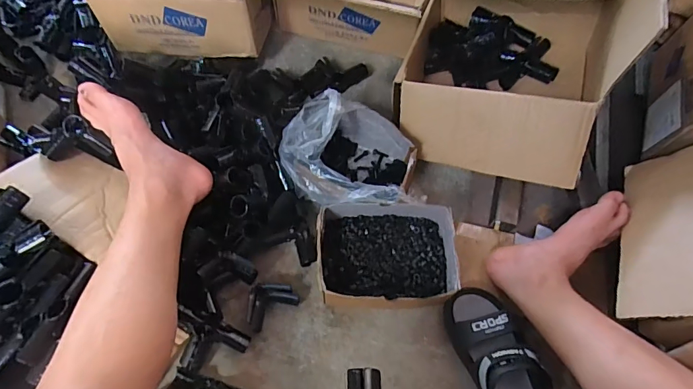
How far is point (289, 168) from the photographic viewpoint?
2.248 feet

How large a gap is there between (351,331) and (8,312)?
45.6 centimetres

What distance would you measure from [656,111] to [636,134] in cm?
4.9

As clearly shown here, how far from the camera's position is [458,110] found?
708 mm

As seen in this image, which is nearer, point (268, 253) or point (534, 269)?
point (534, 269)

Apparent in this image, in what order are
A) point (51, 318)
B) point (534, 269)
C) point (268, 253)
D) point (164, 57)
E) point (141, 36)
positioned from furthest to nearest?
point (164, 57) → point (141, 36) → point (268, 253) → point (534, 269) → point (51, 318)

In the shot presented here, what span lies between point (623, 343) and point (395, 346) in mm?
312

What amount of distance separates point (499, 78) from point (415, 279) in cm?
46.2

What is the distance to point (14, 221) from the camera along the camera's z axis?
55.1 centimetres

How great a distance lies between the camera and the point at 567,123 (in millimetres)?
654

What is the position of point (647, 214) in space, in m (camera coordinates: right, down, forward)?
(0.443, 0.030, 0.615)

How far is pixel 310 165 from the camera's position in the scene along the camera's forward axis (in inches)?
25.42

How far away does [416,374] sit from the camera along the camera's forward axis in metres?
0.66

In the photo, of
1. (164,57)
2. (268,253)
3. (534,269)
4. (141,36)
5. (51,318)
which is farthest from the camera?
(164,57)

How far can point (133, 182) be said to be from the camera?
579mm

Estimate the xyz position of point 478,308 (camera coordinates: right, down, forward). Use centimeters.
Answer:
(21.3, 18.3, 67.2)

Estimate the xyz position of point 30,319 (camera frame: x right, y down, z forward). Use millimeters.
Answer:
(-390, 155, 515)

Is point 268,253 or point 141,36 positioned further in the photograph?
point 141,36

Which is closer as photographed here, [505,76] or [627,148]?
[627,148]

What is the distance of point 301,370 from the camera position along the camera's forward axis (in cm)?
64.0

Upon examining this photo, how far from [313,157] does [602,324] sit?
0.46 metres

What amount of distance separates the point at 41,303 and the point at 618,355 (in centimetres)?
71.5

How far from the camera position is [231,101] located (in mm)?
702
